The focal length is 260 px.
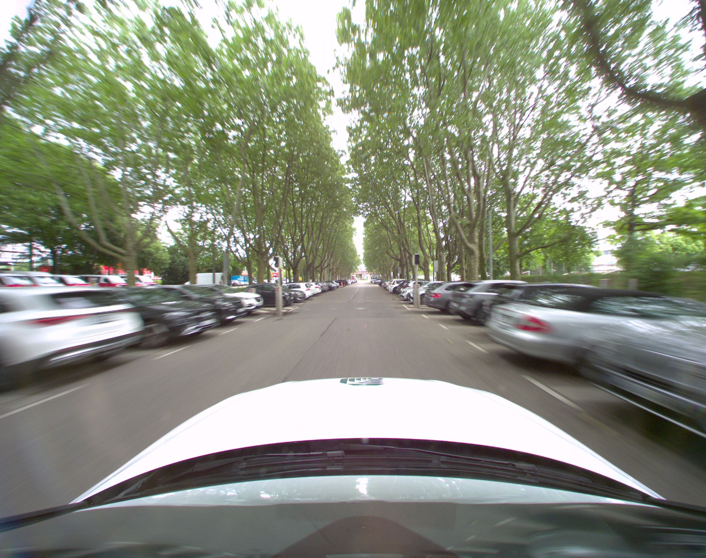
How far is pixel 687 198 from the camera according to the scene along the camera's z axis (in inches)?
940

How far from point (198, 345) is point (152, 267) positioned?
5196 centimetres

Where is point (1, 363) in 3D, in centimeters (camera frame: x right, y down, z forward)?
(-549, 131, 407)

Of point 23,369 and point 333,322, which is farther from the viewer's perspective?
point 333,322

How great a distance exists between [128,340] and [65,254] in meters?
49.3

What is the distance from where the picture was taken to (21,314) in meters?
4.19

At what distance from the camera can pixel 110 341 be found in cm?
495

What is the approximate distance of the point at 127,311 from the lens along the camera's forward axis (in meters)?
5.50

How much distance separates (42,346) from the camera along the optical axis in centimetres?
412

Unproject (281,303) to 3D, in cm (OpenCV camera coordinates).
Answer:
(-426, 142, 1468)

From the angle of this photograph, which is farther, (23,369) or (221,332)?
(221,332)

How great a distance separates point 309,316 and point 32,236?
43.6 m

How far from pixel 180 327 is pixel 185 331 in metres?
0.16

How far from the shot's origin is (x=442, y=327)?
8.23m

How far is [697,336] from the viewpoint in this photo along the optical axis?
2338mm

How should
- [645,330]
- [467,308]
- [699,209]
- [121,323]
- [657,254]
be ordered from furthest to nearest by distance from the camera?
[699,209] > [657,254] > [467,308] > [121,323] > [645,330]

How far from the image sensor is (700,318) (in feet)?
9.25

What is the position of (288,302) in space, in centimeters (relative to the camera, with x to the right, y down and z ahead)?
(-445, 156, 1684)

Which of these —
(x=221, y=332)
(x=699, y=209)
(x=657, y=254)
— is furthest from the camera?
(x=699, y=209)

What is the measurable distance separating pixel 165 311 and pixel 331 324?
4719 mm

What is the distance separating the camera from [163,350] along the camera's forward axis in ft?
20.5

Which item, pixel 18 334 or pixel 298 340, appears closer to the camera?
pixel 18 334

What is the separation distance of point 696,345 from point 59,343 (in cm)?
786
